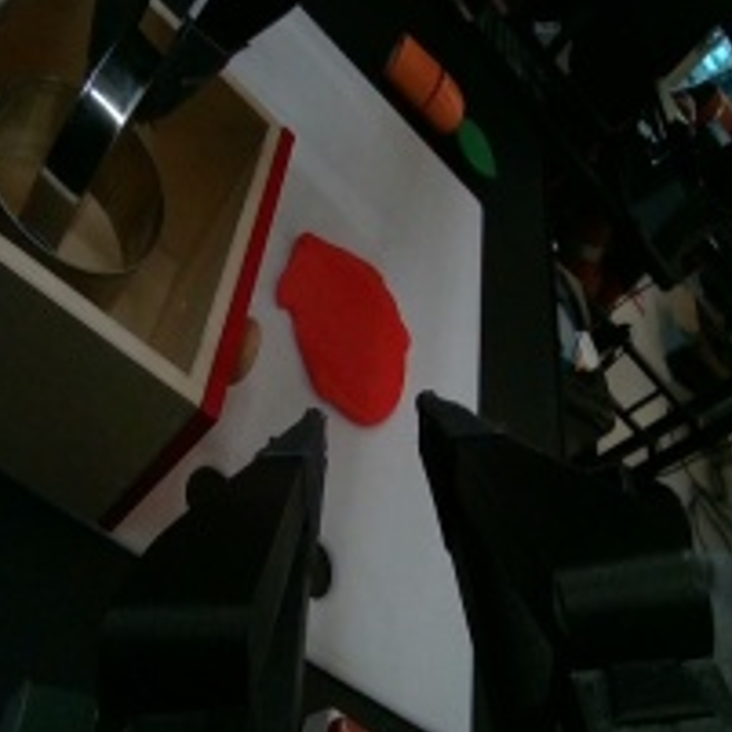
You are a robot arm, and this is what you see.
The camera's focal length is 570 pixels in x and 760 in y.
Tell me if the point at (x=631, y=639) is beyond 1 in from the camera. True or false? true
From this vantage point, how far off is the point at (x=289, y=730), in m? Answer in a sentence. The point at (x=289, y=730) sits 0.102 m from the camera.
